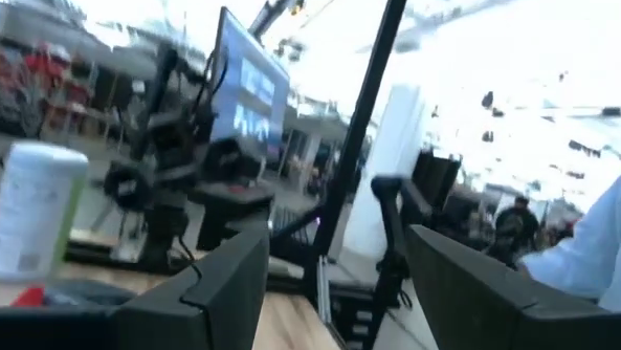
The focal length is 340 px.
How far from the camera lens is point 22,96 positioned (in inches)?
144.73

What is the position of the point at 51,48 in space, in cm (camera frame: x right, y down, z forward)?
(-287.2, -140.1, 371.7)

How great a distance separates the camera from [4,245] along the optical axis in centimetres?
55.7

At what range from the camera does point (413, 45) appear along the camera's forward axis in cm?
434.4

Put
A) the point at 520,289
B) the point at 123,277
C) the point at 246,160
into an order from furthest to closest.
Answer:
the point at 123,277 > the point at 246,160 > the point at 520,289

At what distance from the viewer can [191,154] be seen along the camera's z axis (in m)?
0.499

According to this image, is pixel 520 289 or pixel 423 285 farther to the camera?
pixel 423 285

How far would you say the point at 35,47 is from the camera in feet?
12.073

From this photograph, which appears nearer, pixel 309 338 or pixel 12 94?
pixel 309 338

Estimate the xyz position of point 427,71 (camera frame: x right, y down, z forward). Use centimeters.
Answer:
(152.8, -134.4, 443.7)

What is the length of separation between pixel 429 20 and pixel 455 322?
189.96 inches

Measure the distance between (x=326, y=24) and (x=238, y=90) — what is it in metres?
3.029

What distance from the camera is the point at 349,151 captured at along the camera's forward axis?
82.5cm

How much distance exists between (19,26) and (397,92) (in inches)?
164.18

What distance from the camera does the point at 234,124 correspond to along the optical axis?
128.0 cm

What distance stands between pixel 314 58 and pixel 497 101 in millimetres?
2431

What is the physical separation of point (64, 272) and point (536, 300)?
0.795m

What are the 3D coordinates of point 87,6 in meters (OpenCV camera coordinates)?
(-2.484, -1.872, 3.737)

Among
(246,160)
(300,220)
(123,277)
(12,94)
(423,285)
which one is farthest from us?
(12,94)

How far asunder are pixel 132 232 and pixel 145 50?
377.4cm

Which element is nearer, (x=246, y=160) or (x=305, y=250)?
(x=246, y=160)

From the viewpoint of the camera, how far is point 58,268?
625 millimetres

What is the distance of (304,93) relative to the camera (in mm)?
3986
